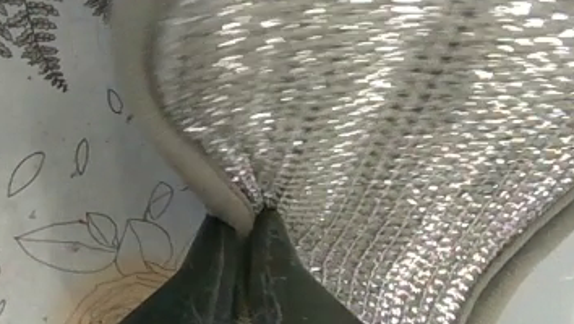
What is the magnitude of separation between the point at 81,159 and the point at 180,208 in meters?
0.03

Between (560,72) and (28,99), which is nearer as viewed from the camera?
(560,72)

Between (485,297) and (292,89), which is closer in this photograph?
(292,89)

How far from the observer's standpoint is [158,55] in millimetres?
116

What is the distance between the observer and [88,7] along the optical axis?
0.15 meters

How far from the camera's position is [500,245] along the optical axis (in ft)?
0.49

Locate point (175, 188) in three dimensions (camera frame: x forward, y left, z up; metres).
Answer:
(0.179, 0.029, -0.007)

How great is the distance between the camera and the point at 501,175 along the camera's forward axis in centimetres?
14.0

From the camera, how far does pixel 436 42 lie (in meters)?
0.12

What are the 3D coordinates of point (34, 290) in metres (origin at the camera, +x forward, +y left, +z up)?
(0.170, 0.062, -0.032)

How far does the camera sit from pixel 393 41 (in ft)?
0.40

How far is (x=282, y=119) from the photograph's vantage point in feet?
0.42

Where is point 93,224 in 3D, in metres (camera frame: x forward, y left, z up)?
(0.172, 0.048, -0.015)

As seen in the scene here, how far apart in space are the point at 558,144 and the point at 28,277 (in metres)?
0.12

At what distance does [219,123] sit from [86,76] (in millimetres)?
46

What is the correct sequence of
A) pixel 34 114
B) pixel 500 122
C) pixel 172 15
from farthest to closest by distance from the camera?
pixel 34 114 > pixel 500 122 > pixel 172 15

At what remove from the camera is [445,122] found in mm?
132

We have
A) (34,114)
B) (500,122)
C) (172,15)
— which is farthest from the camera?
(34,114)

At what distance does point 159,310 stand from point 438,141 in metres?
0.07

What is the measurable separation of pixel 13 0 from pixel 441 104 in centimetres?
9.0

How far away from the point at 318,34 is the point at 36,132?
0.240 feet

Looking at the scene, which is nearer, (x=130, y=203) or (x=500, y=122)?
(x=500, y=122)

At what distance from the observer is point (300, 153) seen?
13.2 centimetres
